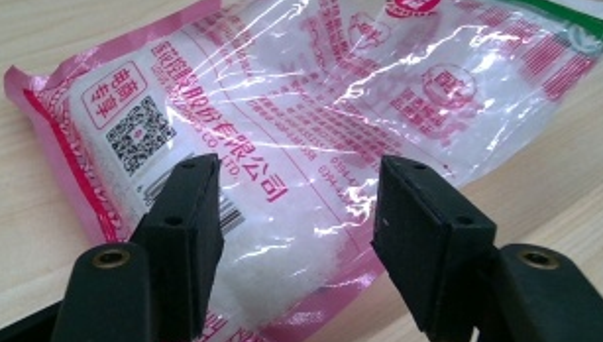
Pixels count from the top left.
Between pixel (x=348, y=284) and the bag near (x=307, y=122), the one that lies farther from the camera is the bag near (x=307, y=122).
The 3D distance between the bag near (x=307, y=122) and pixel (x=397, y=309) comes to 7 cm.
The image puts pixel (x=397, y=309) at a depth of 15 cm.
Pixel (x=189, y=150) has a depth from the camera of 14 cm.
Along the camera's viewing axis, pixel (x=67, y=189) is 15 cm out.
